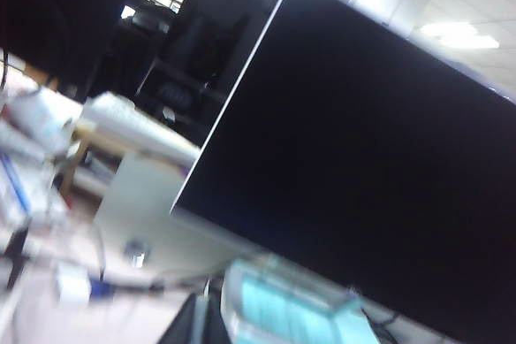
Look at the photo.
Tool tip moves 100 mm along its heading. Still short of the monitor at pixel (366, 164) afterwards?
Yes.
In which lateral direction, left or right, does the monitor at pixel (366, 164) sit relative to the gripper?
Right, no doubt.
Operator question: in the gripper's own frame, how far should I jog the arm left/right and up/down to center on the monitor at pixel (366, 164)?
Go 158 mm right and 183 mm down.
